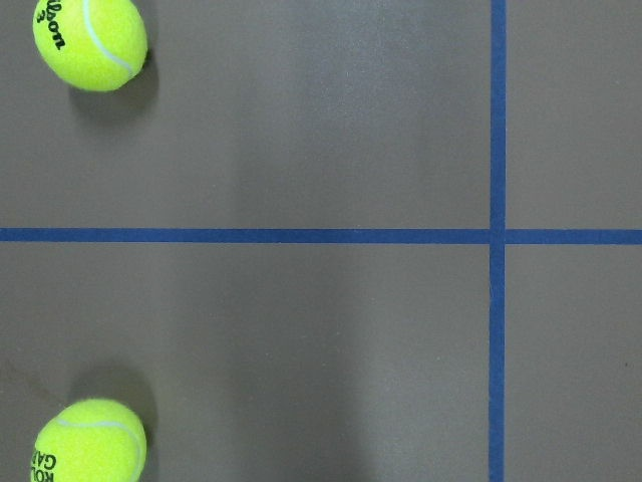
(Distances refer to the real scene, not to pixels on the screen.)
[INFO] line length the spot at pixel (277, 90) to the spot at pixel (456, 139): 0.131 m
[INFO] line length the spot at pixel (195, 454) to the spot at pixel (421, 414): 0.164 m
[INFO] line length the spot at pixel (466, 400) to the spot at pixel (618, 171): 0.185 m
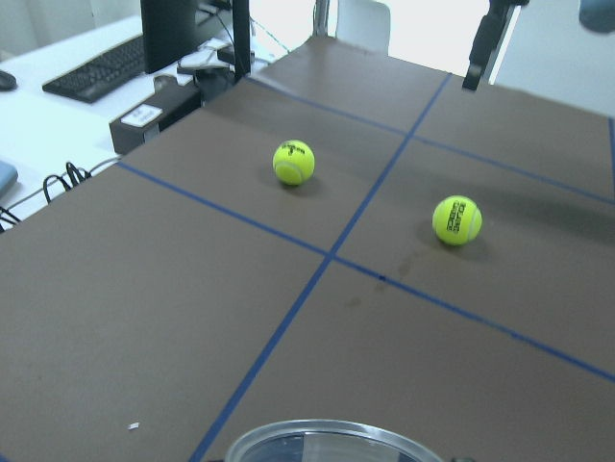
[INFO] line length the spot at pixel (150, 418) to the spot at pixel (22, 228): 0.345 m
[INFO] line length the spot at pixel (191, 45) to the spot at pixel (100, 119): 0.269 m
[INFO] line length the spot at pixel (118, 59) to the spot at pixel (495, 184): 1.036 m
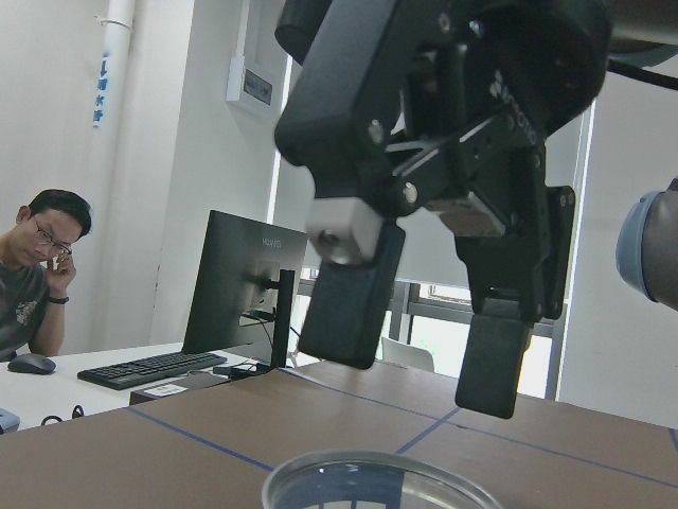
[INFO] line length the spot at pixel (152, 93) to the spot at pixel (60, 403): 1.819 m
[INFO] line length the spot at pixel (180, 365) to the spot at pixel (591, 71): 1.369 m
[INFO] line length the spot at pixel (488, 107) to the spot at pixel (186, 204): 2.410 m
